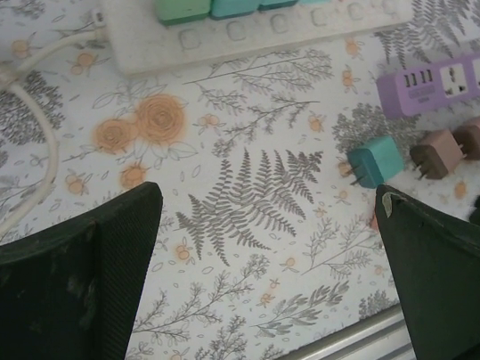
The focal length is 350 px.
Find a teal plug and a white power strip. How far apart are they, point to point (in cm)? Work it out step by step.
Teal plug: pixel (377, 161), depth: about 35.3 cm
White power strip: pixel (147, 47), depth: about 28.0 cm
Offset in the image plane: about 22.9 cm
Depth offset = 35.3 - 28.0 = 7.3 cm
Distance = sqrt(offset in the image plane^2 + depth offset^2) = sqrt(22.9^2 + 7.3^2) = 24.0 cm
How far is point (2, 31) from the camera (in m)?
0.27
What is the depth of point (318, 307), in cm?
36.0
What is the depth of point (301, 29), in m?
0.32
